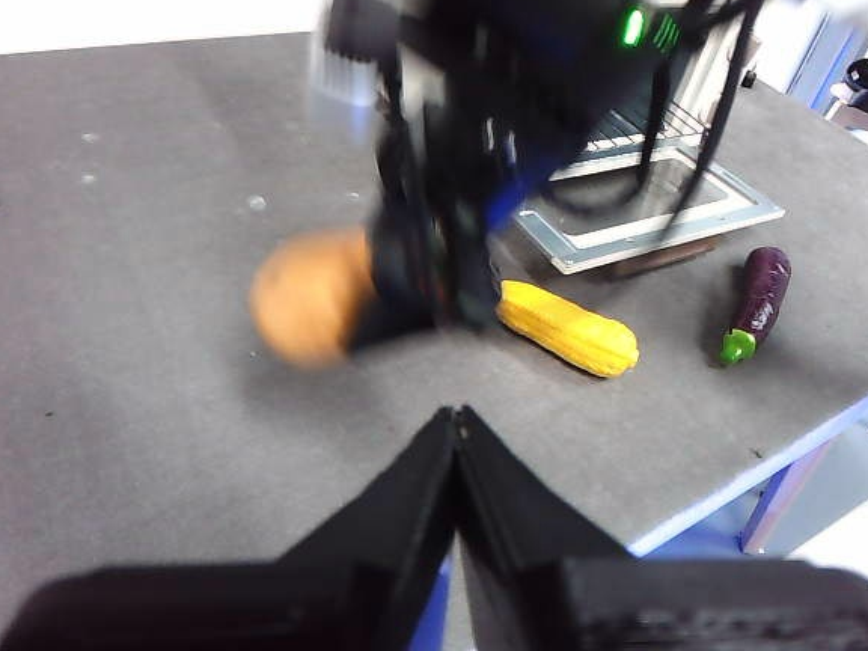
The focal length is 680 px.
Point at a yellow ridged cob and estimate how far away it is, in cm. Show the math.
Position in the image: (595, 342)
Edge pixels: (556, 353), (577, 304)
Span in pixels = sqrt((577 - 556)^2 + (353 - 304)^2) = 53 px
Actual span ≈ 4.3 cm
Depth = focal length * actual span / span in pixels = 680 * 4.3 / 53 = 55.2 cm
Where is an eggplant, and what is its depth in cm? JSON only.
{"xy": [766, 267], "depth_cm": 64.8}
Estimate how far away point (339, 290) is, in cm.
34.6
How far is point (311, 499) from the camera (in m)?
0.43
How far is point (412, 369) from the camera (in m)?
0.53
